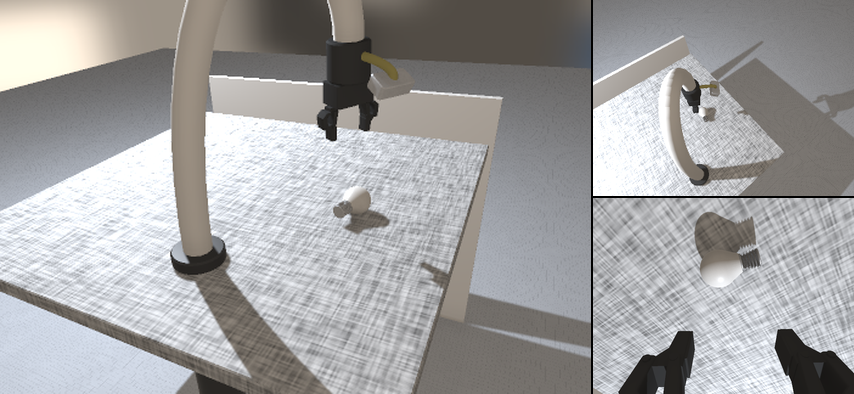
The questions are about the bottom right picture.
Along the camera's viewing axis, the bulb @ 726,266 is 211 millimeters out.
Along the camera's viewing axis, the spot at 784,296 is 285 millimeters out.
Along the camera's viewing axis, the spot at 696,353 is 352 millimeters out.
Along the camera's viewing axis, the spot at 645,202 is 219 millimeters out.
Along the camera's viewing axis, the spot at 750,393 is 418 millimeters out.
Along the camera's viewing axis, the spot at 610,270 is 265 millimeters out.
